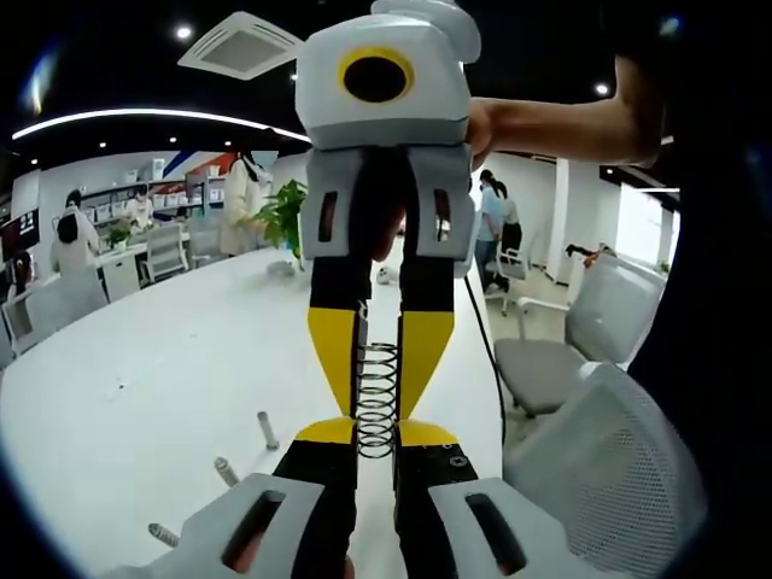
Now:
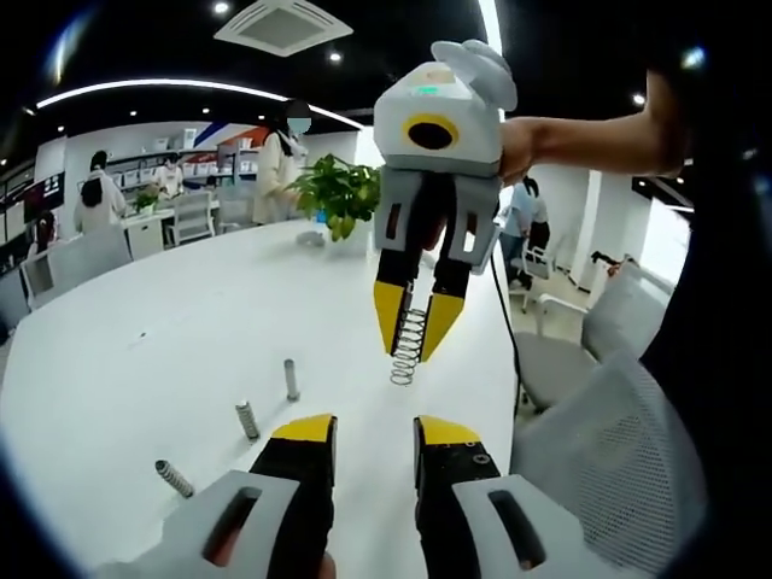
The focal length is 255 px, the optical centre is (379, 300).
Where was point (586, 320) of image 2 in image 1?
[568, 316]
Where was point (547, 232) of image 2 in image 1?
[519, 232]
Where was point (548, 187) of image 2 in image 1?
[516, 185]
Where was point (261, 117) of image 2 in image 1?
[227, 143]
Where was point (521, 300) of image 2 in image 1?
[500, 303]
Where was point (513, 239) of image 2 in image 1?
[486, 244]
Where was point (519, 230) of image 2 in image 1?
[491, 235]
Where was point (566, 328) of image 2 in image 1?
[548, 328]
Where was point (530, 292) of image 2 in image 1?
[508, 294]
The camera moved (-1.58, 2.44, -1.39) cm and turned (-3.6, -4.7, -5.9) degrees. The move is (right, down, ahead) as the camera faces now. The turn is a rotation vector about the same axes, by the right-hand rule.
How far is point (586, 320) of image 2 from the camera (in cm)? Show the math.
In image 1: (568, 316)
Lens distortion: too large to triangulate
Depth ≈ 90.9 cm
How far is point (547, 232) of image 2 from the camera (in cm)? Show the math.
In image 1: (519, 232)
Lens distortion: too large to triangulate
Depth ≈ 278.6 cm
